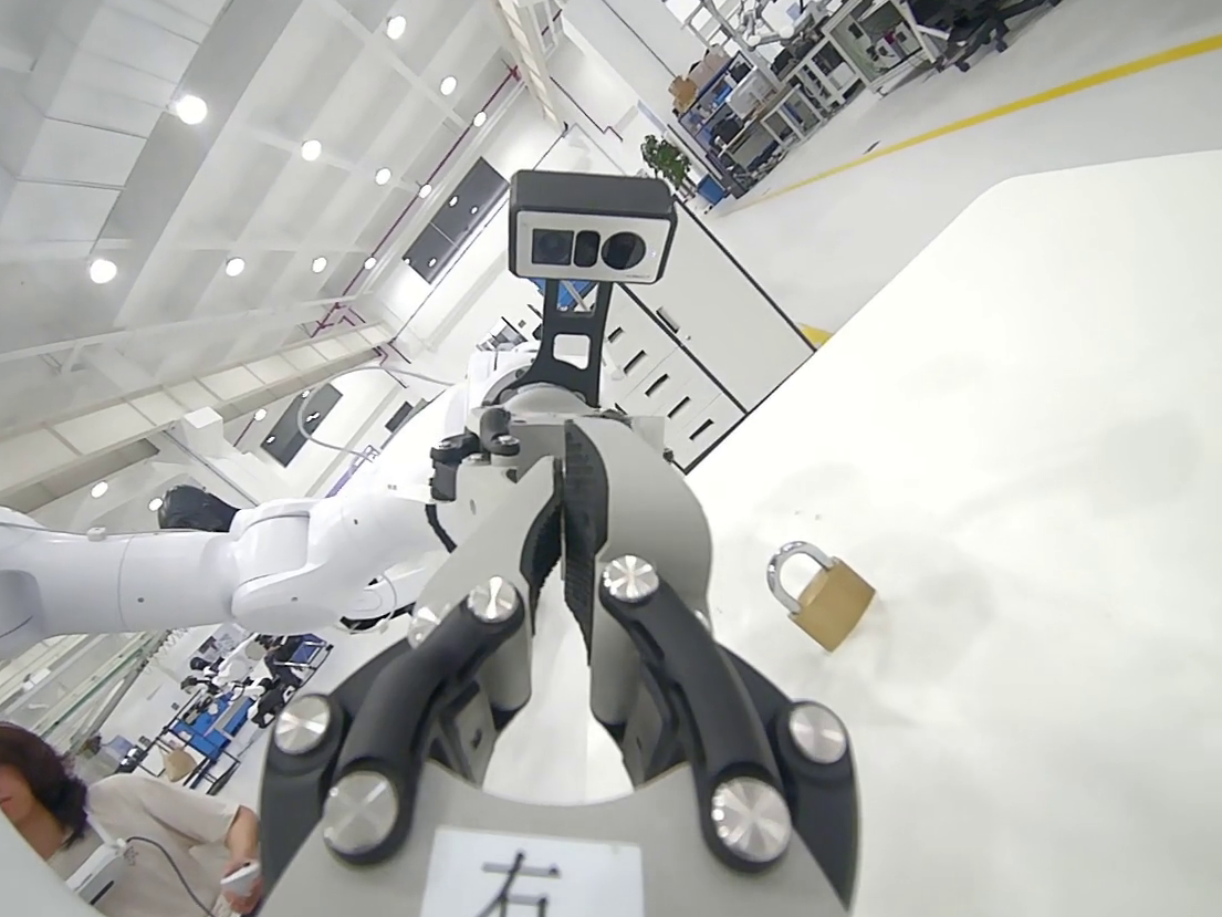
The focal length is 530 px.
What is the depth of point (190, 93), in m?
3.101
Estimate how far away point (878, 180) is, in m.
2.979
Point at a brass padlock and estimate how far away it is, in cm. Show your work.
Pixel: (838, 596)
Edge pixels: (791, 619), (839, 560)
Apparent size = √((839 − 791)² + (619 − 560)²) = 76 px
True size ≈ 4.2 cm
Distance from the camera = focal length × true size ÷ apparent size = 530 × 4.2 ÷ 76 = 29.3 cm
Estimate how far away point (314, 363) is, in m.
5.690
